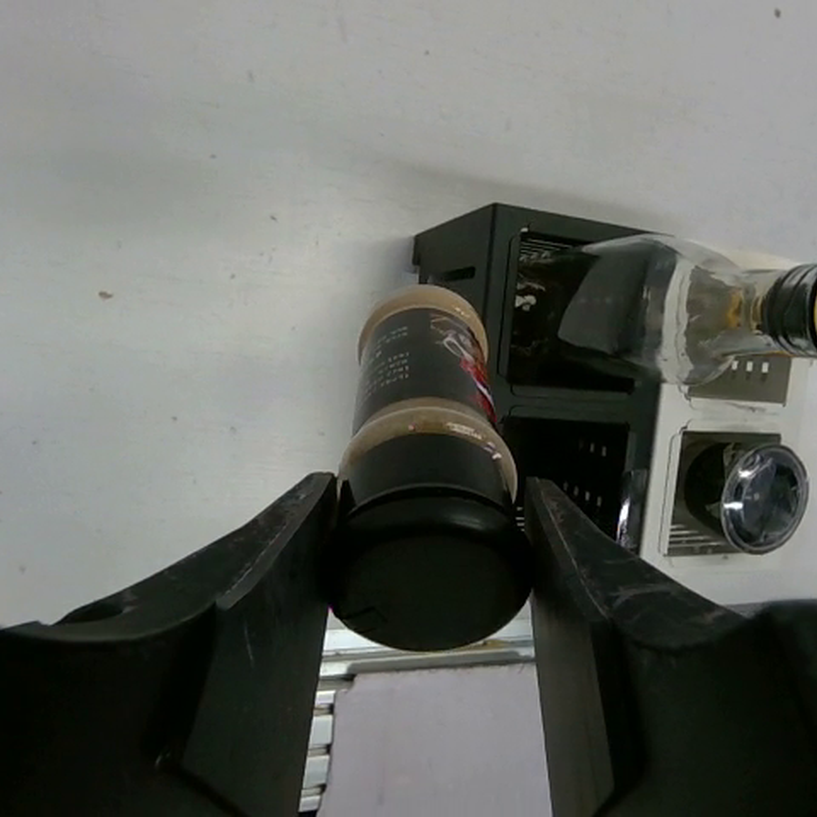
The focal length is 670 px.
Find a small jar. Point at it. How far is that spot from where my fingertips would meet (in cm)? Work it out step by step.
Where the fingertips would meet: pixel (432, 490), depth: about 14.9 cm
Small jar: pixel (426, 565), depth: about 11.9 cm
Ahead = object depth - fingertip depth = 11.9 - 14.9 = -3.0 cm
Right of the fingertips: about 0.0 cm
Down from the fingertips: about 1.0 cm
Total distance = sqrt(ahead^2 + right^2 + down^2) = sqrt((-3.0)^2 + 0.0^2 + 1.0^2) = 3.2 cm
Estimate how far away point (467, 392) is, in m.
0.16
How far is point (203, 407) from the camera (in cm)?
40.6
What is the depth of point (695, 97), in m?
0.50
